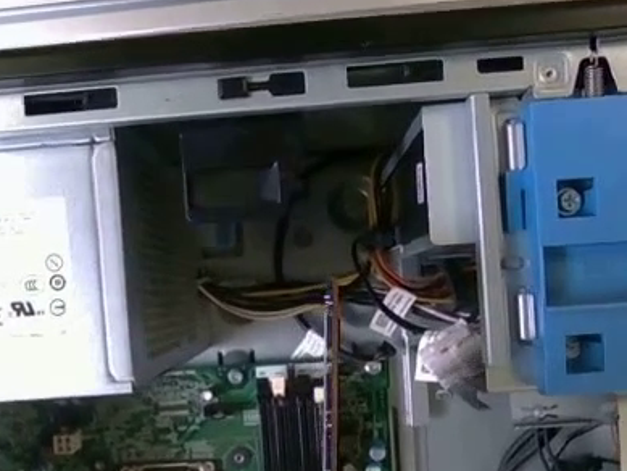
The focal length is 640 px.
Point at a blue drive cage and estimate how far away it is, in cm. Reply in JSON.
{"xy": [592, 199], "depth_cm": 17.5}
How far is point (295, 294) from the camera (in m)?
0.332
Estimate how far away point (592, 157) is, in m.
0.173
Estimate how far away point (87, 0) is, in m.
0.173
